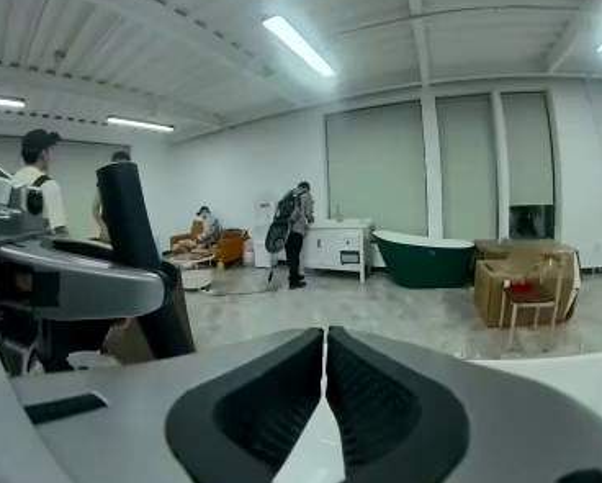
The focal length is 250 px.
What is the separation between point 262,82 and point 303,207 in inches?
68.89

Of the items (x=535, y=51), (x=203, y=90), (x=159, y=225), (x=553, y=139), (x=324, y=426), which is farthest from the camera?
(x=159, y=225)

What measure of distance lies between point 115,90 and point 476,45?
477.5 centimetres

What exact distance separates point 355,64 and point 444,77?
1207 mm

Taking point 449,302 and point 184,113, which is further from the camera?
point 184,113

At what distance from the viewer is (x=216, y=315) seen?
8.800ft

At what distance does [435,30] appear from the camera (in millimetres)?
1731

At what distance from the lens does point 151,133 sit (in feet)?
16.440

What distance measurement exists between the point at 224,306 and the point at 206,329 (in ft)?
1.699

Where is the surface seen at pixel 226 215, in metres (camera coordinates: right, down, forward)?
(-1.526, -0.513, 4.975)

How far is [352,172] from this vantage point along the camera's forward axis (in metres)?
3.671

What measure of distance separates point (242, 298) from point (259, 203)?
6.529 feet

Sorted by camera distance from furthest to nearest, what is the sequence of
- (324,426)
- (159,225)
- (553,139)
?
1. (159,225)
2. (553,139)
3. (324,426)

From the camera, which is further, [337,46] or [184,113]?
[184,113]

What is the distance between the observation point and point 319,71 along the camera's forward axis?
2266mm

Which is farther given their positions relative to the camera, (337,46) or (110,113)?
(110,113)

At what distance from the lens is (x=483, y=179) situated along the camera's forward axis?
276.6 cm

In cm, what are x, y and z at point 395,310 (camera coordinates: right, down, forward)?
(95.1, 72.9, 241.4)

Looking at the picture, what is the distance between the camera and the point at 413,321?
214.4 cm

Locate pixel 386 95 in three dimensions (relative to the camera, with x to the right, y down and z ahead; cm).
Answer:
(124.8, -215.0, 311.5)

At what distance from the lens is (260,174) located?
4.407 m

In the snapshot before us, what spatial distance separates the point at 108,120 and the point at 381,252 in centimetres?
441.2

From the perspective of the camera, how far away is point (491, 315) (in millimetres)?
1738
